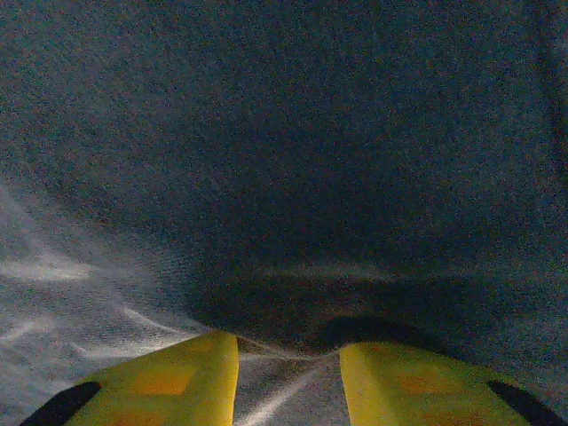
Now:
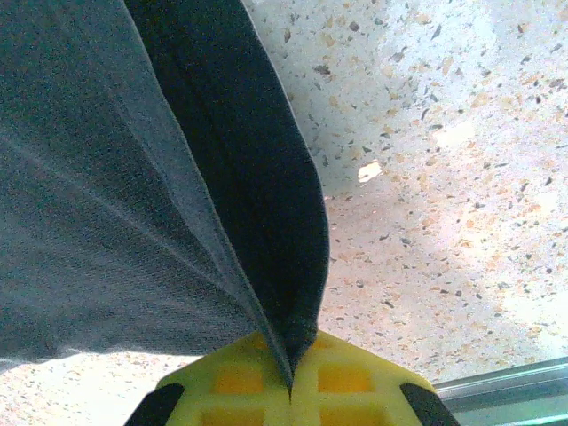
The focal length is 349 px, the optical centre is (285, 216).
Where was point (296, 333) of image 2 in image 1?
on the gripper
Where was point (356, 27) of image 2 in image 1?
out of view
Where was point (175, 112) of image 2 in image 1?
out of view
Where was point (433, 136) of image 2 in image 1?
out of view
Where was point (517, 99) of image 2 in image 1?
out of view
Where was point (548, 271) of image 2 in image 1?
out of view
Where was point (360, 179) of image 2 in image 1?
out of view
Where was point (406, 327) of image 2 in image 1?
out of view
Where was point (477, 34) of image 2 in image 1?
out of view
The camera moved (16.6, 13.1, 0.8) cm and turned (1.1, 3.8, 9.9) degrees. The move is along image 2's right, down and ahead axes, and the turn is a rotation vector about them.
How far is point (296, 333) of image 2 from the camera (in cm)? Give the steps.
In image 1: it moves with the camera, so can't triangulate
Depth ≈ 8.3 cm
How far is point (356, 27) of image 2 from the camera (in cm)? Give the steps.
In image 1: out of view, so can't triangulate
Depth ≈ 9.2 cm
